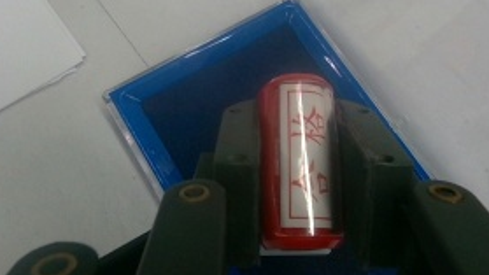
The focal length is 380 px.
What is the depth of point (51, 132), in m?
0.147
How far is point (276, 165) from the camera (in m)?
0.086
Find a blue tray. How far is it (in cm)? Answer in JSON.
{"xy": [169, 104], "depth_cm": 13.9}
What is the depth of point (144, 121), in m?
0.136
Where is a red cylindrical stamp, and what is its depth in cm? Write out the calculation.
Position in the image: (300, 177)
Edge pixels: (295, 74), (302, 249)
Apparent size = √((302 − 295)² + (249 − 74)²) = 175 px
Actual size ≈ 4.1 cm
Distance = focal length × actual size / apparent size = 380 × 4.1 / 175 = 8.9 cm
